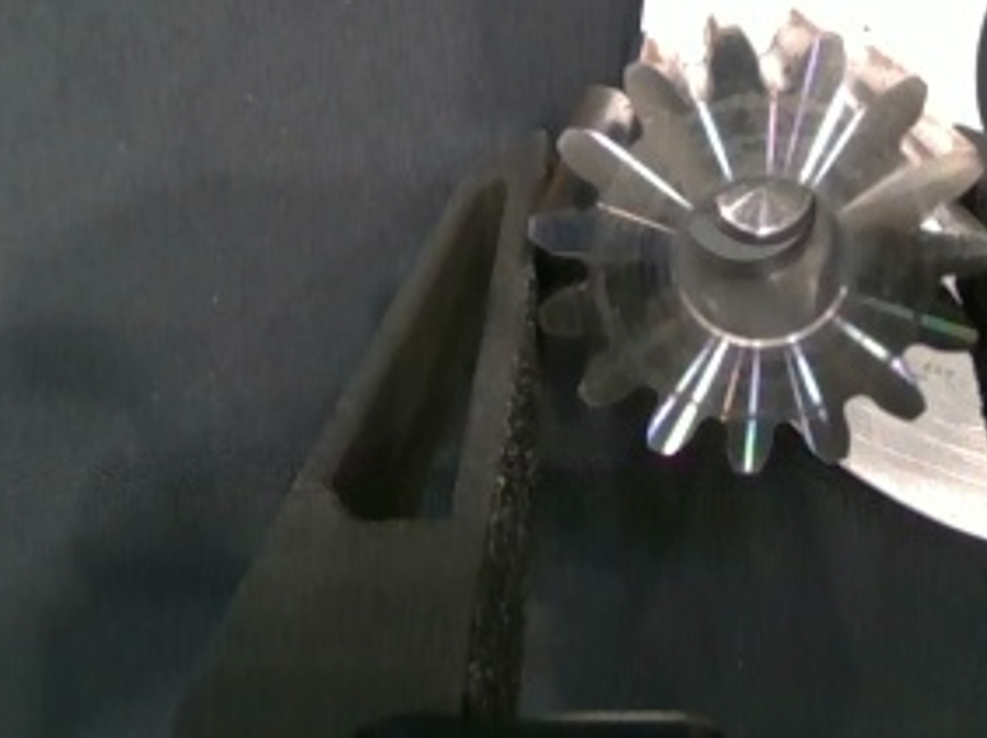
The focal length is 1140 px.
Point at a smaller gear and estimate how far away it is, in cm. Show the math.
Position in the image: (768, 239)
Edge pixels: (738, 30), (787, 425)
Apparent span = √((787 - 738)² + (425 - 30)²) = 398 px
Real span ≈ 3.6 cm
Depth = focal length × real span / apparent span = 1140 × 3.6 / 398 = 10.3 cm
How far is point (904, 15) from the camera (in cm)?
14.6
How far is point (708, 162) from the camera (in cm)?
9.8
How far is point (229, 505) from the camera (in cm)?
17.8
